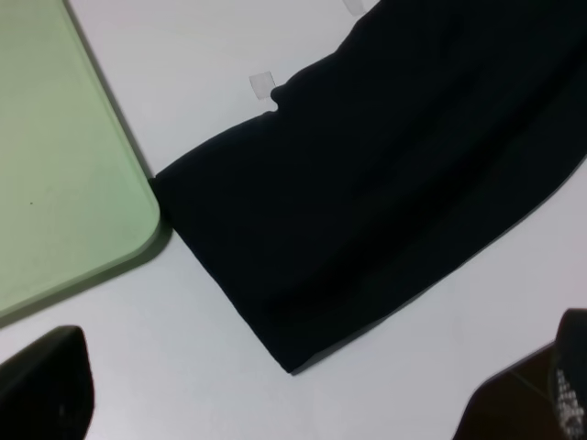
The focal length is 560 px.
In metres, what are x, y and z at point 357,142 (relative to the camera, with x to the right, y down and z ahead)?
(0.049, -0.056, 0.421)

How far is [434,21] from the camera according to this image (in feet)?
1.50

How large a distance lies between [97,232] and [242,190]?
4.23 inches

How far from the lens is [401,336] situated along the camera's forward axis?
36.4cm

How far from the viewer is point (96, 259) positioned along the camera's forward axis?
391 millimetres

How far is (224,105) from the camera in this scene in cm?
46.7

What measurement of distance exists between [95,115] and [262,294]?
20.9 cm

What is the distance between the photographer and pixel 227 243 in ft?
1.29

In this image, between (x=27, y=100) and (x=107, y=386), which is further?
(x=27, y=100)

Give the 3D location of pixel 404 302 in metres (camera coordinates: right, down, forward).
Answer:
(0.075, 0.058, 0.374)

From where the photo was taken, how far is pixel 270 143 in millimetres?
428

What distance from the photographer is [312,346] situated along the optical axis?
14.12 inches

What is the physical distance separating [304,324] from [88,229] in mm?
170

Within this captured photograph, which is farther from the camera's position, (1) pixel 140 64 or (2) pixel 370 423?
(1) pixel 140 64

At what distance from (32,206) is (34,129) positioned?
0.07 m

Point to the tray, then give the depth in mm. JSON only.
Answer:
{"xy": [64, 165], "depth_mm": 431}

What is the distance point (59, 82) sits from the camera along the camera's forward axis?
0.47 meters

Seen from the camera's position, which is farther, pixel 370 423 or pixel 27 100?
pixel 27 100
